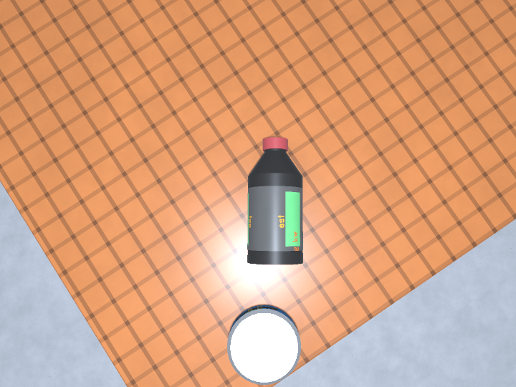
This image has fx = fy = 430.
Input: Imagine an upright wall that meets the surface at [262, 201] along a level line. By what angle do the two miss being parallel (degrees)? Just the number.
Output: 62
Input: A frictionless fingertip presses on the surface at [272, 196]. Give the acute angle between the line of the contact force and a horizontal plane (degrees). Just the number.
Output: 83
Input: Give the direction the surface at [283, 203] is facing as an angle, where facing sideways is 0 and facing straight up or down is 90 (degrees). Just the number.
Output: 76
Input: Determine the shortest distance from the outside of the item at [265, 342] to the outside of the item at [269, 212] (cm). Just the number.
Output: 5
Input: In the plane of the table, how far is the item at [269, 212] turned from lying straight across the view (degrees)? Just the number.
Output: 90
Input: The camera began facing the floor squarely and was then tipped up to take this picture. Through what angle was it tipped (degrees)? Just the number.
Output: 5
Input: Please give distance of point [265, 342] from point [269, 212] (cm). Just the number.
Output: 15
